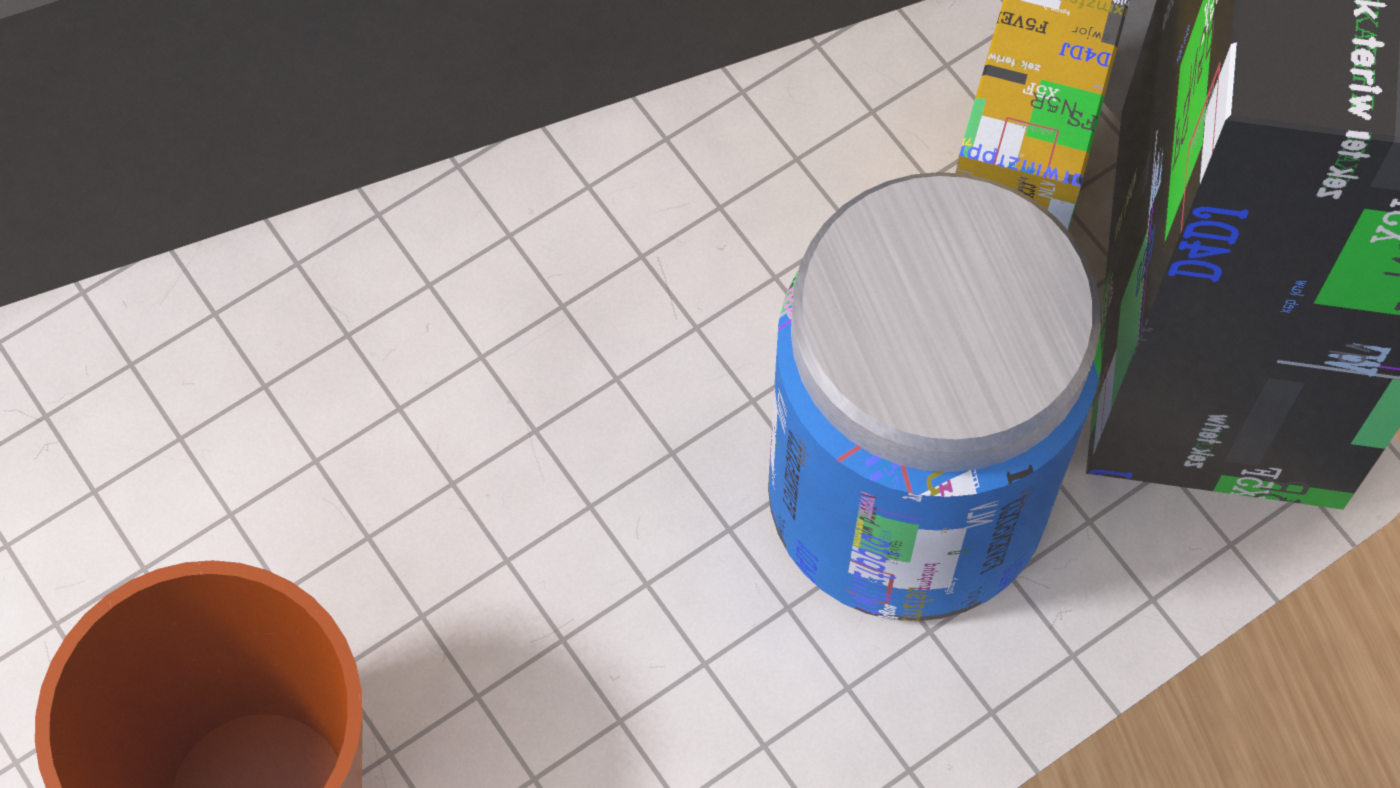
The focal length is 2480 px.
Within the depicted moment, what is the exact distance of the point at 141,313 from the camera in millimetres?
628

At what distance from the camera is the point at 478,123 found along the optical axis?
63.4cm

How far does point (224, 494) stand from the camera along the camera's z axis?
60.9 cm

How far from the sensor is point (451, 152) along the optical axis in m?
0.643

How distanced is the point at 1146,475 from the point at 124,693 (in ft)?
0.810

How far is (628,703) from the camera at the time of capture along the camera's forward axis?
0.588m

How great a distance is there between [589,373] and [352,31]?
105 mm

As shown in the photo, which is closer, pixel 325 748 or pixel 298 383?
pixel 325 748

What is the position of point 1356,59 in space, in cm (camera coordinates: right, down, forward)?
(11.9, -6.1, 44.9)

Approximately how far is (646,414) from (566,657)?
65 mm

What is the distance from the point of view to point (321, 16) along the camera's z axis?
565 millimetres

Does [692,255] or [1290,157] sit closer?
[1290,157]

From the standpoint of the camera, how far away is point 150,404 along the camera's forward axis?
618 millimetres

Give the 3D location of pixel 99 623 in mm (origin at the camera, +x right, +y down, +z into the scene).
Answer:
(-125, 48, 517)

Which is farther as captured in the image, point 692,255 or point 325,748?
point 692,255

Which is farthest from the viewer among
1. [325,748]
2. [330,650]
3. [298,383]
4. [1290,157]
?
[298,383]

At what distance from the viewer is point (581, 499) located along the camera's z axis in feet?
1.995

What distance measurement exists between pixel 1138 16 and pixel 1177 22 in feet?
0.391

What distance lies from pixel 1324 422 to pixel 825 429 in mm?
124

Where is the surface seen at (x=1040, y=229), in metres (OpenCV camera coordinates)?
(0.070, -0.034, 0.513)

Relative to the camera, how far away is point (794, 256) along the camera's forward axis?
2.079 ft

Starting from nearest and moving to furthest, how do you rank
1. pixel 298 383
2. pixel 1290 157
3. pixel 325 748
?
pixel 1290 157 < pixel 325 748 < pixel 298 383

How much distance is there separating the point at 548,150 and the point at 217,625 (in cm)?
16.8
